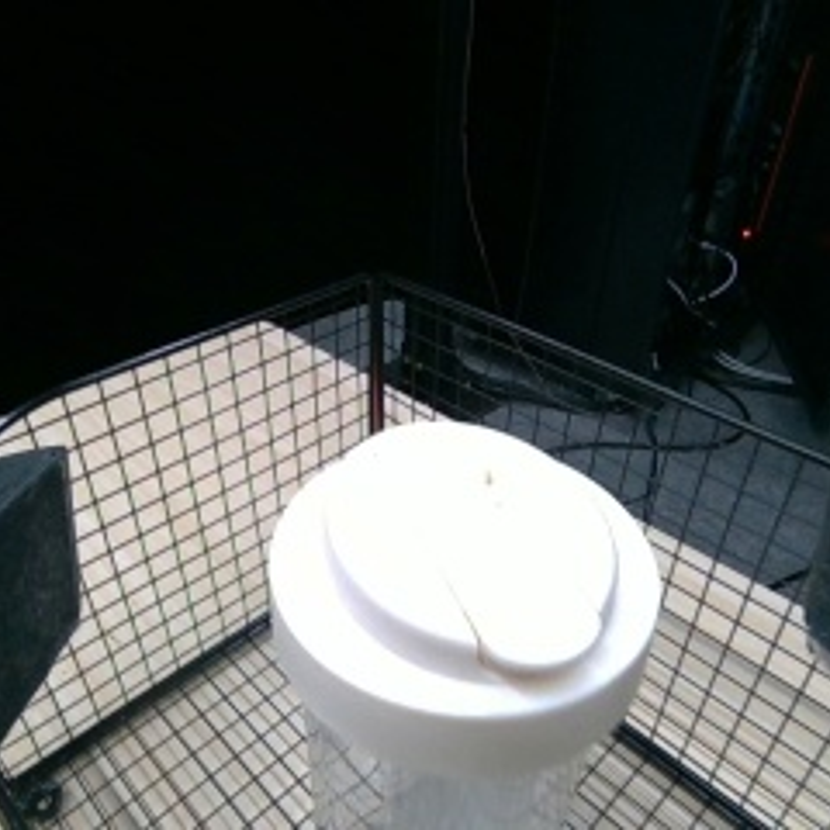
The white lid at (465, 586) width, in inches? Leave out the unit. 3.1
Depth estimate for the white lid at (465, 586), please. Answer in inches. Leave out the unit. 5.6
